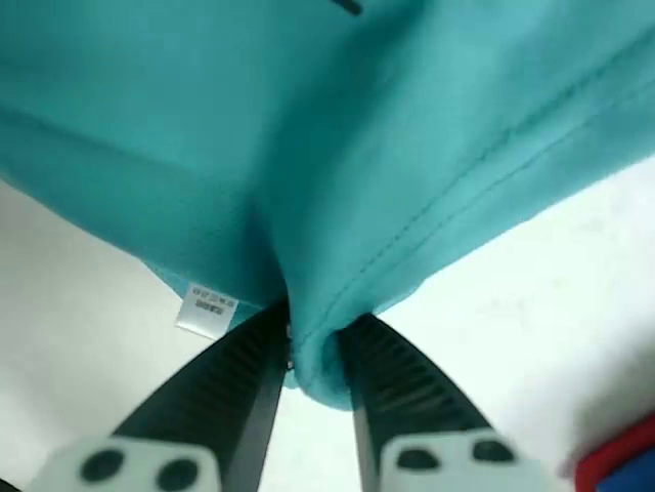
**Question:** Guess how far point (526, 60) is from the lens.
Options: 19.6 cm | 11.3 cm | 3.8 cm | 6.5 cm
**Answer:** 11.3 cm

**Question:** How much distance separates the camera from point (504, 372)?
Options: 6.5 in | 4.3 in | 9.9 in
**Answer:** 6.5 in

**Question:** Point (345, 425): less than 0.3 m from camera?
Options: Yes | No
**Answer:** Yes

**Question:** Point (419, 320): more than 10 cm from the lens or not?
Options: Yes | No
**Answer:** Yes

